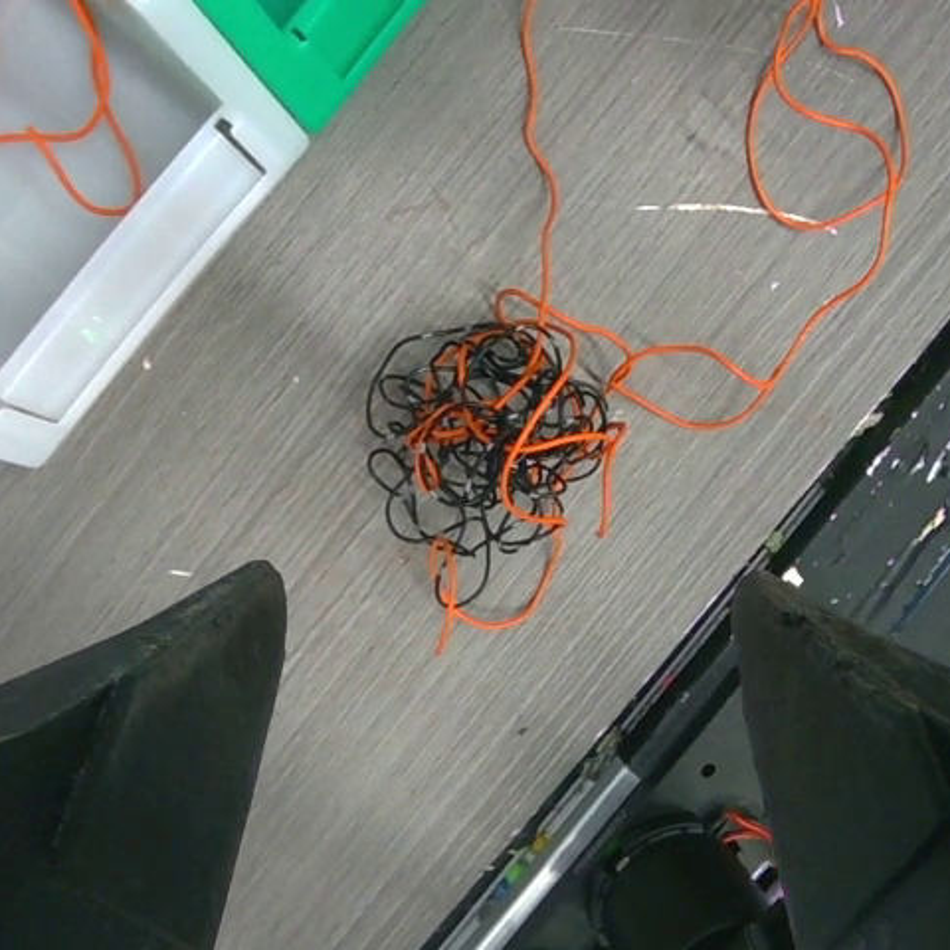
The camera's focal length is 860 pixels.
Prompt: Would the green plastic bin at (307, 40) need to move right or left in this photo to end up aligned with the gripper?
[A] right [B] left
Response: [A] right

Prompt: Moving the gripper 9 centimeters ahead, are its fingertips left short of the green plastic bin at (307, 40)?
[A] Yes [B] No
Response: [A] Yes

